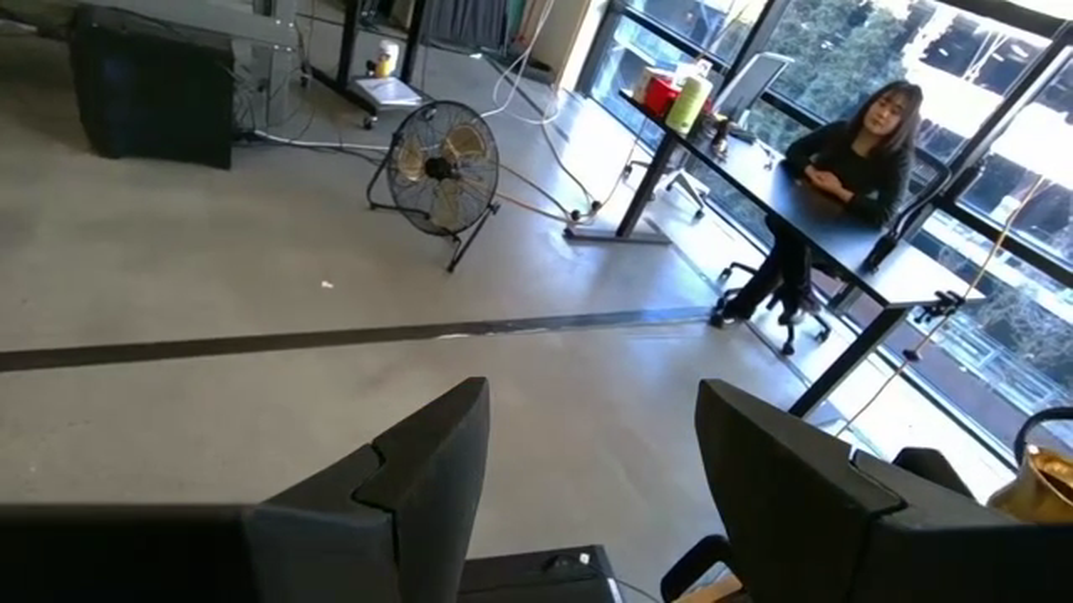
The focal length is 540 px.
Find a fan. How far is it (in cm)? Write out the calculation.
Position in the image: (441, 161)
Edges: (410, 220), (482, 121)
Size in the image = √((482 − 410)² + (220 − 121)²) = 122 px
Actual size ≈ 52.7 cm
Distance = focal length × actual size / size in the image = 540 × 52.7 / 122 = 233.3 cm
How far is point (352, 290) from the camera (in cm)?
197.7
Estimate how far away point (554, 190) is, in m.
3.273
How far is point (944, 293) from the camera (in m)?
1.878
